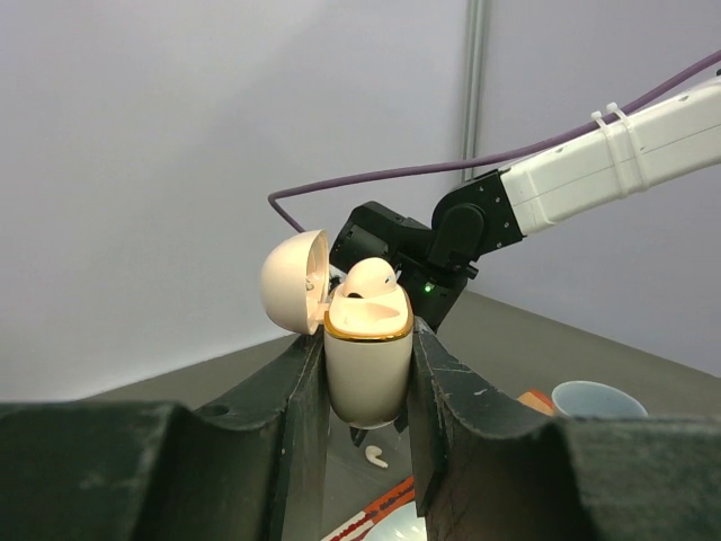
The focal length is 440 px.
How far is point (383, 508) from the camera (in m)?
0.413
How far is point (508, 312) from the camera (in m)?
0.897
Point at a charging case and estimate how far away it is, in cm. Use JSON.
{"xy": [364, 316], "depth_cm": 12.1}
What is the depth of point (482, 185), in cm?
33.9
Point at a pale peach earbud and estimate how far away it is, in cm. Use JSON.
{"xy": [372, 276], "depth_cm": 13.0}
